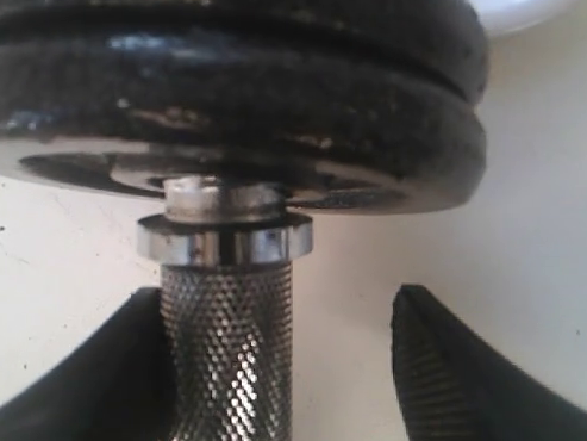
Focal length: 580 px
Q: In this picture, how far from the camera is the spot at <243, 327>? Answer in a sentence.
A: The spot at <243, 327> lies at roughly 9.5 centimeters from the camera.
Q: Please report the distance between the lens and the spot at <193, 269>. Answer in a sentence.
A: Measured from the camera, the spot at <193, 269> is 9.2 centimeters away.
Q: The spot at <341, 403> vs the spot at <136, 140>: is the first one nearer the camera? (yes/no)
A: No.
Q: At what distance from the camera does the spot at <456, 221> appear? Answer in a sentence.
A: The spot at <456, 221> appears at a camera distance of 14.9 centimeters.
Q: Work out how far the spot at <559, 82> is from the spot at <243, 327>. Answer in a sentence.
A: The real-world distance between the spot at <559, 82> and the spot at <243, 327> is approximately 10.0 centimeters.
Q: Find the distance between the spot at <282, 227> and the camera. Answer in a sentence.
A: From where the picture was taken, the spot at <282, 227> is about 9.3 centimeters away.
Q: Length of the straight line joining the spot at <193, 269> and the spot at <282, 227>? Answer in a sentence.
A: The distance of the spot at <193, 269> from the spot at <282, 227> is about 1.5 centimeters.
